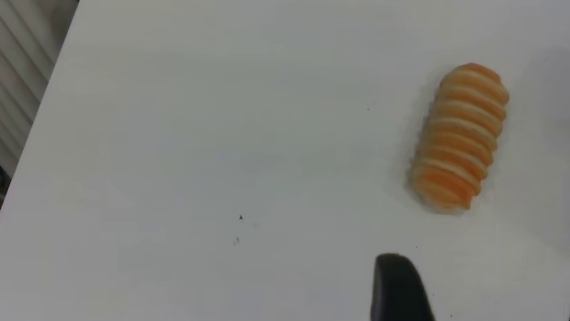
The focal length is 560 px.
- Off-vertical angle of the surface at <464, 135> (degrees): 89 degrees
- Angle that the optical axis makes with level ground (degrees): 64 degrees
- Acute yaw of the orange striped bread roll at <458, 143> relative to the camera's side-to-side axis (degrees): 67 degrees
